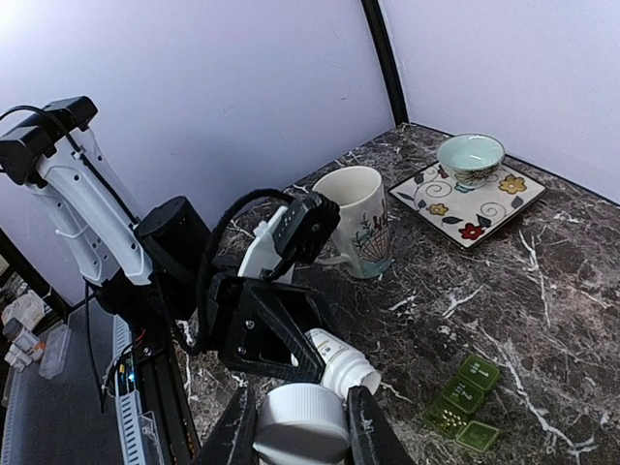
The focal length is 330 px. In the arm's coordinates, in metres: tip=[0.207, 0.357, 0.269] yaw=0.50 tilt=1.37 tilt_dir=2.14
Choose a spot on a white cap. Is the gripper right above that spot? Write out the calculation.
White cap: at (302, 430)
Going straight down, the gripper lands at: (302, 401)
Error right in the image ≈ 0.005 m
Error up in the image ≈ -0.014 m
Image right, in the arm's axes = (cos(yaw), sin(yaw)) = (cos(0.50), sin(0.50)) = (0.878, 0.479)
Image up, in the arm's axes = (-sin(yaw), cos(yaw)) = (-0.479, 0.878)
Move = error right × image right + error up × image up = 0.005 × (0.878, 0.479) + (-0.014) × (-0.479, 0.878) = (0.011, -0.010) m
Goal = tip + move = (0.207, 0.357) + (0.011, -0.010) = (0.218, 0.347) m
Distance to move = √(0.011² + (-0.010)²) = 0.015 m
Lined up (within 0.02 m)? 0.015 < 0.02, so yes
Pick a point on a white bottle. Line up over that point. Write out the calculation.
White bottle: at (347, 367)
Going straight down, the gripper lands at: (302, 401)
Error right in the image ≈ 0.001 m
Error up in the image ≈ 0.056 m
Image right, in the arm's axes = (cos(yaw), sin(yaw)) = (cos(0.50), sin(0.50)) = (0.878, 0.479)
Image up, in the arm's axes = (-sin(yaw), cos(yaw)) = (-0.479, 0.878)
Move = error right × image right + error up × image up = 0.001 × (0.878, 0.479) + 0.056 × (-0.479, 0.878) = (-0.026, 0.050) m
Goal = tip + move = (0.207, 0.357) + (-0.026, 0.050) = (0.181, 0.407) m
Distance to move = √((-0.026)² + 0.050²) = 0.056 m
Already lined up (within 0.02 m)? 0.056 ≥ 0.02, so no
